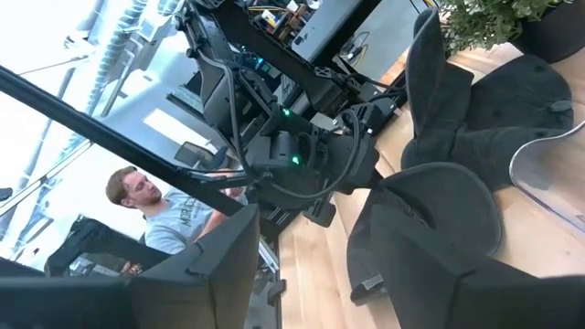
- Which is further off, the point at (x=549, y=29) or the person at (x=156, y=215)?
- the person at (x=156, y=215)
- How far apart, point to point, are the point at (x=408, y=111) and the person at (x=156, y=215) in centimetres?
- 136.6 centimetres
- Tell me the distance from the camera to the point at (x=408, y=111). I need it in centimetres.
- 58.8 centimetres
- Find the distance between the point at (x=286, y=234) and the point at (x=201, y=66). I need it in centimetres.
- 47.6 centimetres
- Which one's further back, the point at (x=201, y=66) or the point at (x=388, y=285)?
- the point at (x=201, y=66)
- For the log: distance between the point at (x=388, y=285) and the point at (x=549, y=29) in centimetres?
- 41.4 centimetres
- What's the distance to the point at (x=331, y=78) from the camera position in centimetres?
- 57.5 centimetres
